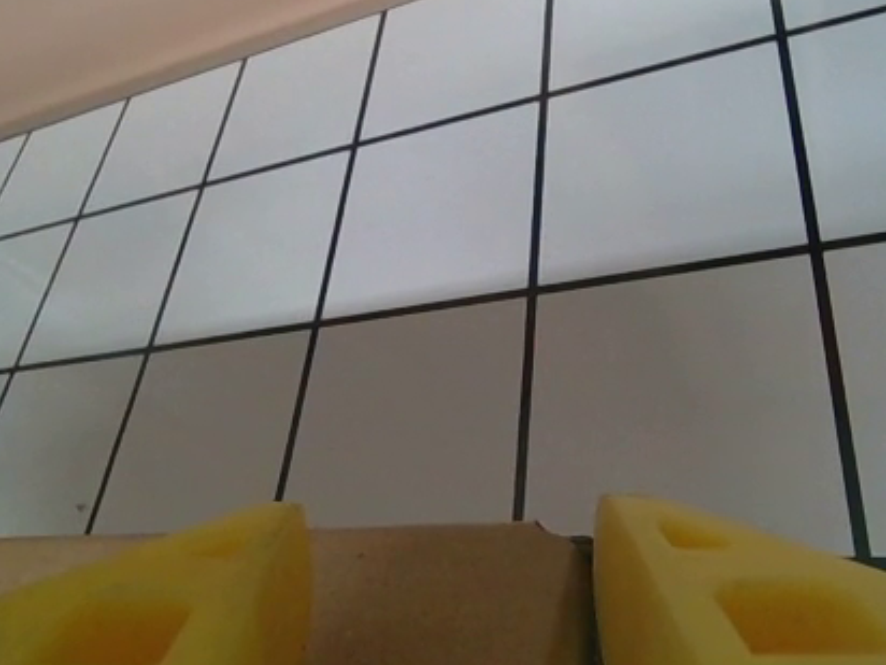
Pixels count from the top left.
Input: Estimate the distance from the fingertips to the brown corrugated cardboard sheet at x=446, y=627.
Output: 1.0 cm
